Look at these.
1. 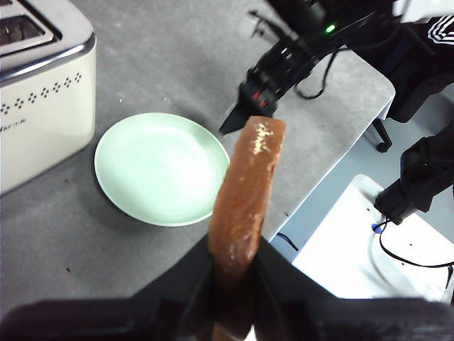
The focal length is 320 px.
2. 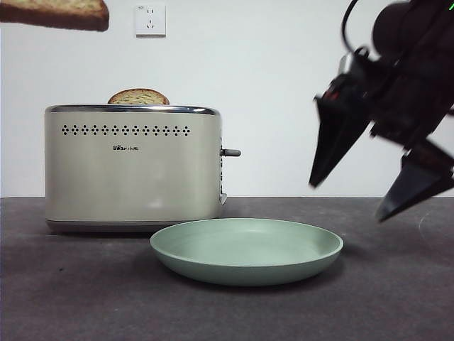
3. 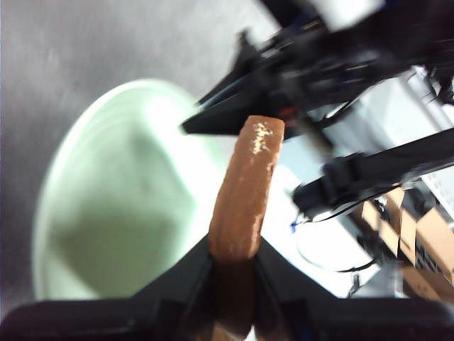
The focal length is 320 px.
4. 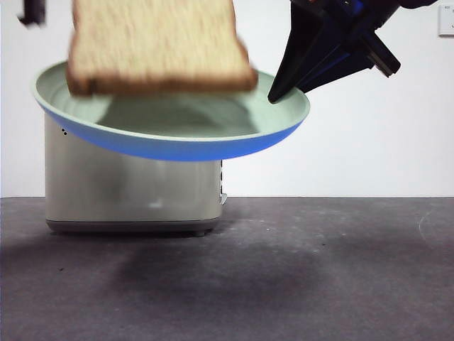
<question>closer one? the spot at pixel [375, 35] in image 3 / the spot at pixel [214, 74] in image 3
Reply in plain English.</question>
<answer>The nearer one is the spot at pixel [375, 35] in image 3.</answer>
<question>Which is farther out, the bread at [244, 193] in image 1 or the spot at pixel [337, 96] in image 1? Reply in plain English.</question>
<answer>The spot at pixel [337, 96] in image 1 lies farther out.</answer>
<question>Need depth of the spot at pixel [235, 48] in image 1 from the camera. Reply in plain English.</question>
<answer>It's about 29.4 in away.</answer>
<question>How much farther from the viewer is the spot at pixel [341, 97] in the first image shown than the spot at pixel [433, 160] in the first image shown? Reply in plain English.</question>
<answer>11.7 in behind.</answer>
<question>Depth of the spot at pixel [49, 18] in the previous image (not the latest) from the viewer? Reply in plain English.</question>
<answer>Approximately 16.2 in.</answer>
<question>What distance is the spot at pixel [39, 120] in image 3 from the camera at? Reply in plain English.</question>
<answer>The depth is 13.7 in.</answer>
